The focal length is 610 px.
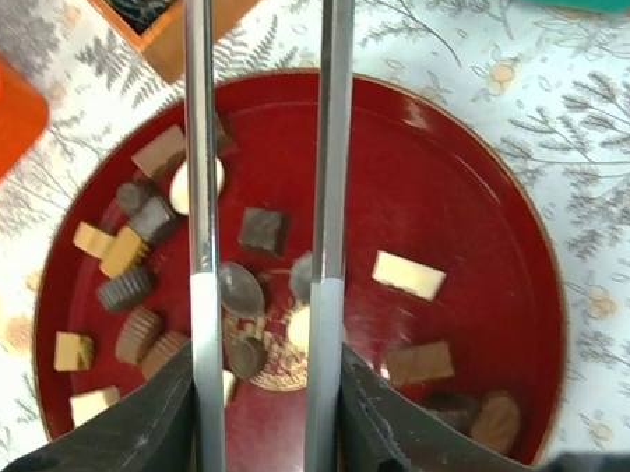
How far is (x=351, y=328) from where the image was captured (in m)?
0.35

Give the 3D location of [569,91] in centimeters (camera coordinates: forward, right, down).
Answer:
(35.8, 14.3, -8.1)

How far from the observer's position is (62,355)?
1.151 feet

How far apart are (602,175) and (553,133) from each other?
0.04 m

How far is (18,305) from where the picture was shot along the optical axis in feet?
1.27

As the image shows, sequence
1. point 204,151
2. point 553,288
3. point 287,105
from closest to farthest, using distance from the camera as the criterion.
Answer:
point 204,151 < point 553,288 < point 287,105

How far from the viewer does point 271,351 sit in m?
0.35

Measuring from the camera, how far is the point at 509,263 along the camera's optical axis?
339 mm

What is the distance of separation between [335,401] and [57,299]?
0.31 m

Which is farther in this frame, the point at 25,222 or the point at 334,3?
the point at 25,222

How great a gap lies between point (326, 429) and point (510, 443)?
0.23m

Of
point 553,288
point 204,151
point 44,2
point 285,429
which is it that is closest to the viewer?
point 204,151

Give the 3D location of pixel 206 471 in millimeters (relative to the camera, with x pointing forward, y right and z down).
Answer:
(108, -20, 44)

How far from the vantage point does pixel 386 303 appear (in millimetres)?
345

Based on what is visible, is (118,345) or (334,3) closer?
(334,3)

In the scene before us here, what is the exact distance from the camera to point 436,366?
31.7cm

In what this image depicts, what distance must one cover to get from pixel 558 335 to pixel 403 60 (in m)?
0.18

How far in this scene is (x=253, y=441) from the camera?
1.114 feet

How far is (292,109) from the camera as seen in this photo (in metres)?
0.38

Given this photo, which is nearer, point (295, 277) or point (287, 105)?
point (295, 277)

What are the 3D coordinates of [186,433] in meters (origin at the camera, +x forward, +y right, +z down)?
(0.098, -0.022, 0.033)

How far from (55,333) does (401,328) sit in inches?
8.31

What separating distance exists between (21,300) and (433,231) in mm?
270
